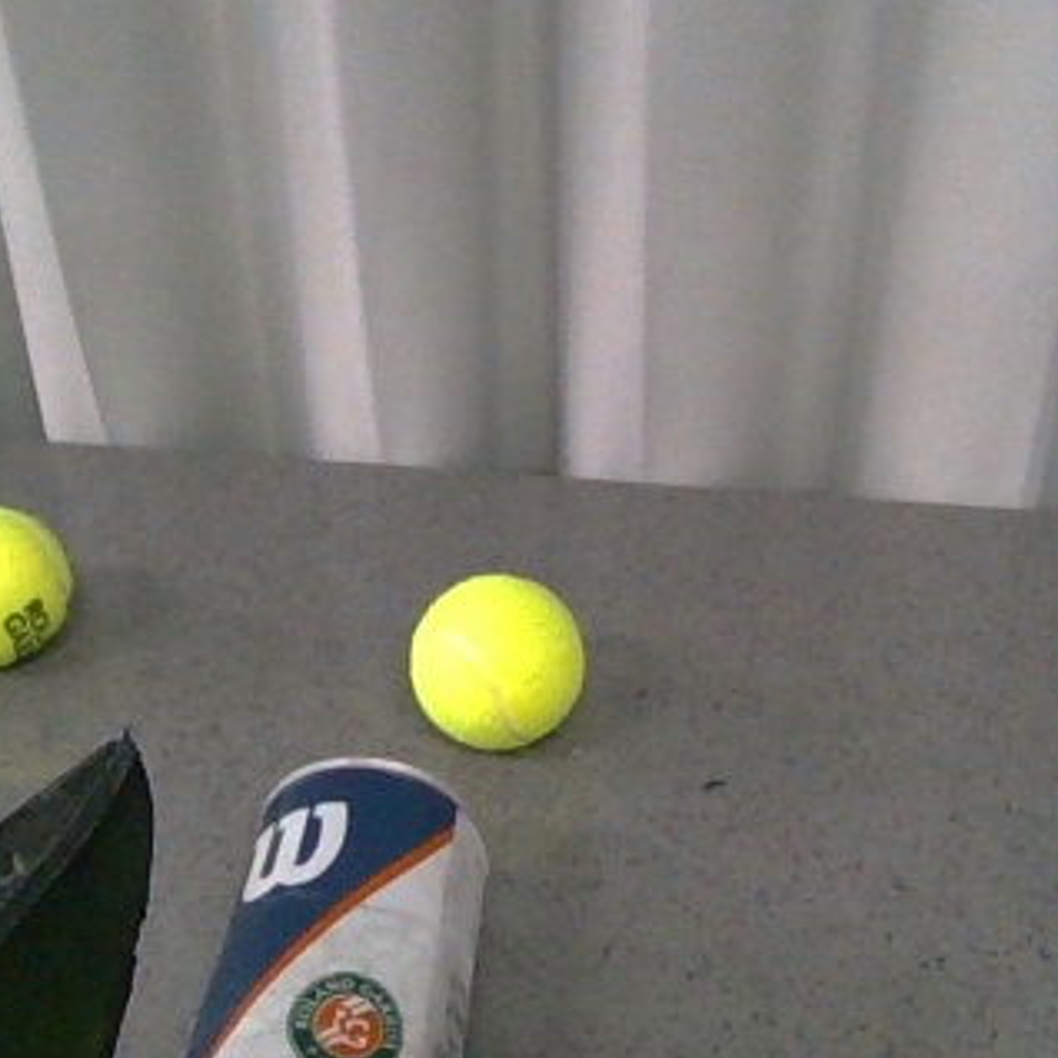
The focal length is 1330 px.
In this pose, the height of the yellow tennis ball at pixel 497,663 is 6.3 cm.
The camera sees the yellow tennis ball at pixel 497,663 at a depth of 50.6 cm.
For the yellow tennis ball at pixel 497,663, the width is 6.8 cm.
